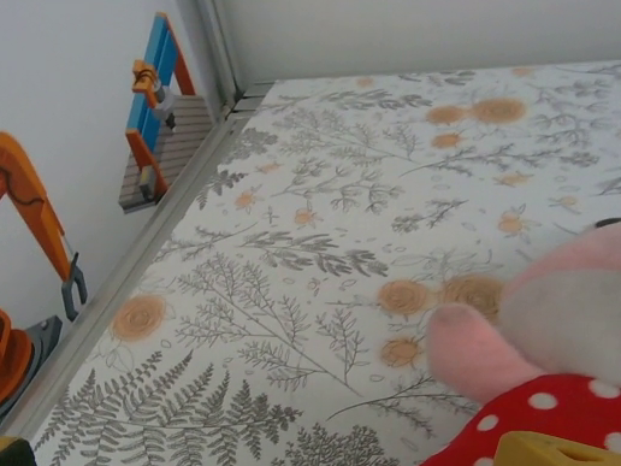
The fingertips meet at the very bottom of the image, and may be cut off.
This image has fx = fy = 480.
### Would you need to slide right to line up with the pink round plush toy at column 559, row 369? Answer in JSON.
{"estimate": true}

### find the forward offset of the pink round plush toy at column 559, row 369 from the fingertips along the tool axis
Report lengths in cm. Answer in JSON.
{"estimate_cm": 7.5}

